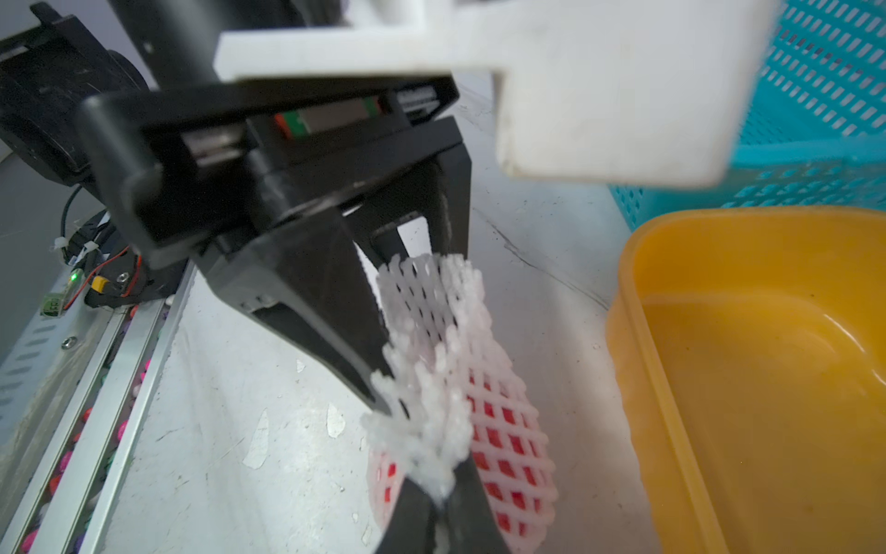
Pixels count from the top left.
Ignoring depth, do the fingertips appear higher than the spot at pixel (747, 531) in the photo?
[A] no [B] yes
B
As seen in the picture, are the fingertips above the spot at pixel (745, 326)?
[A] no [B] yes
A
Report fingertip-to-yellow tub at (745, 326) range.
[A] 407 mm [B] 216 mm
B
